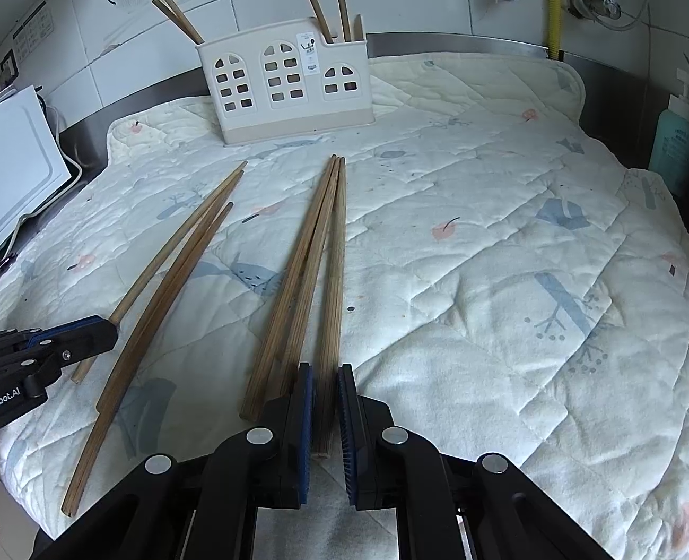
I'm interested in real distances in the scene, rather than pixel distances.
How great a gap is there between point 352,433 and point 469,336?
2.99 inches

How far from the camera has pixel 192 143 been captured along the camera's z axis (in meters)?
0.42

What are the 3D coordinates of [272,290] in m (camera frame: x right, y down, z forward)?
(-0.038, 0.006, 0.171)

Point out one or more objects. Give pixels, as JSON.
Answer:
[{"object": "teal bottle", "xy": [675, 144]}]

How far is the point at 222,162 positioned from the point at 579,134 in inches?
18.04

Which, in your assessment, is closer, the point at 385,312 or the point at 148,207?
the point at 385,312

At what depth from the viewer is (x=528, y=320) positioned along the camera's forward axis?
0.442 feet

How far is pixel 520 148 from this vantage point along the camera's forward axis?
0.28 metres

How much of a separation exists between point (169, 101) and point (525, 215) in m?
0.53

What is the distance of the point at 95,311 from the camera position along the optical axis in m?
0.18

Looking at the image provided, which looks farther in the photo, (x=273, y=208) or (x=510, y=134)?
(x=510, y=134)

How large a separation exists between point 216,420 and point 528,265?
172mm

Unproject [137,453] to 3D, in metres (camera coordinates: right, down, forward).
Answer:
(-0.088, 0.075, 0.105)

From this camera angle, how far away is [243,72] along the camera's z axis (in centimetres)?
30.7

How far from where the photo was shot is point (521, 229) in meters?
0.18

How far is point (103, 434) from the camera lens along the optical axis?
11.1cm

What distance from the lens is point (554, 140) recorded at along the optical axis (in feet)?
0.98

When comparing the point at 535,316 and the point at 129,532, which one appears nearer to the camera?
the point at 129,532
